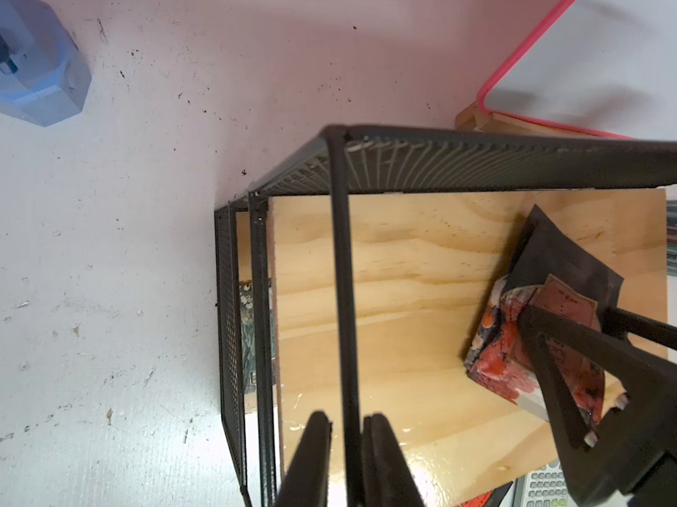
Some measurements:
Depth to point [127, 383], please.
0.282 m
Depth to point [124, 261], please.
0.274 m
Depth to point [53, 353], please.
0.262 m
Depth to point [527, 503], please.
0.448 m
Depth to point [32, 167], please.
0.247 m
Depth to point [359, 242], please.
0.171 m
